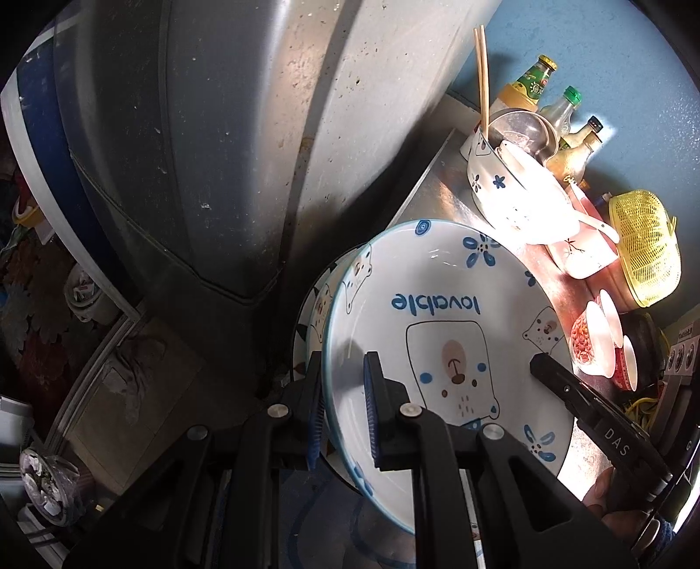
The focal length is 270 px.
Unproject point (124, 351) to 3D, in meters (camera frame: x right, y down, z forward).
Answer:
(-0.816, 0.219, 0.703)

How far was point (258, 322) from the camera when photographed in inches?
9.83

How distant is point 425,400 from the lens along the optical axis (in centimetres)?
13.3

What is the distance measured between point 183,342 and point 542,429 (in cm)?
99.1

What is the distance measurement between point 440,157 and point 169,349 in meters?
0.97

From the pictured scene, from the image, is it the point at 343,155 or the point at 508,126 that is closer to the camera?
the point at 343,155

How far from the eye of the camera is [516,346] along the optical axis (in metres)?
0.17

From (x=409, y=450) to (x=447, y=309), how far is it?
4.49 inches

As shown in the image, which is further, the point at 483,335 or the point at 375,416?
the point at 483,335

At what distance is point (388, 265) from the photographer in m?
0.14

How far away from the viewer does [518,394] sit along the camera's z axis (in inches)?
6.07

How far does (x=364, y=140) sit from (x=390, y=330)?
0.16 m

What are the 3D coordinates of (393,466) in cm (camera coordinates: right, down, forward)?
(1.3, 5.2, 6.6)

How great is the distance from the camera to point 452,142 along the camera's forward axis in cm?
41.9

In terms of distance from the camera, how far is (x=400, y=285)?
0.504 ft

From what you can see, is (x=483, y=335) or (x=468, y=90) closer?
(x=483, y=335)

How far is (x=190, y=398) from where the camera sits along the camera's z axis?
734 millimetres
